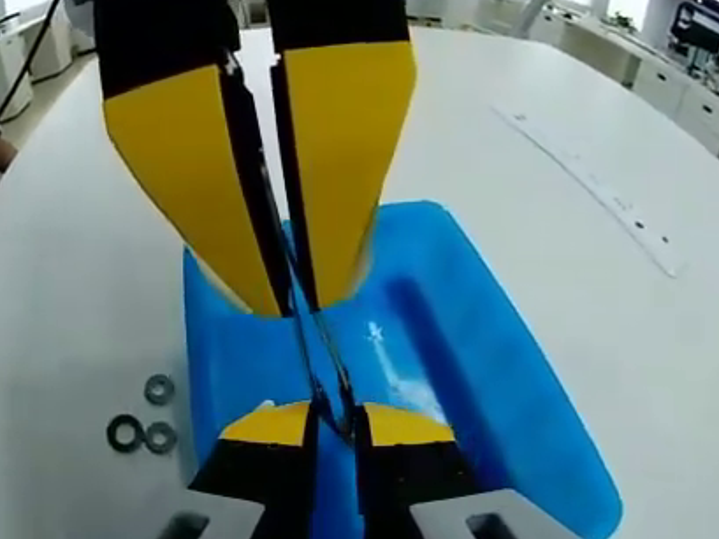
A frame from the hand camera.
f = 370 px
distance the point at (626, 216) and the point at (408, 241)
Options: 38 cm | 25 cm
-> 25 cm
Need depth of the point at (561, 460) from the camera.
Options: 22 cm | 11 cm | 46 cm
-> 11 cm
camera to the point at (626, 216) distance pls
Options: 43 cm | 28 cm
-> 28 cm
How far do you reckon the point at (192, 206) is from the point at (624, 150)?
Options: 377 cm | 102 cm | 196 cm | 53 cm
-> 53 cm
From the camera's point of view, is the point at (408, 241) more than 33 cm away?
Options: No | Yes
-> No
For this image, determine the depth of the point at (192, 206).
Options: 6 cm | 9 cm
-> 6 cm
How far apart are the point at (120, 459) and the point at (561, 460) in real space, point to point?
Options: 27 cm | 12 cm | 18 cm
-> 18 cm
